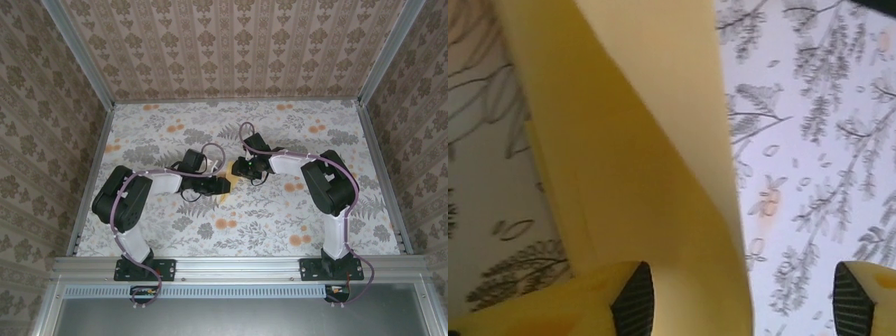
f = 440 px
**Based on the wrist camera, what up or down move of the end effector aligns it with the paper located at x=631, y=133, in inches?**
1 up

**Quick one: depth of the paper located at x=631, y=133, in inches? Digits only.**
4

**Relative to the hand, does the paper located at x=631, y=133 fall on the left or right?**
left

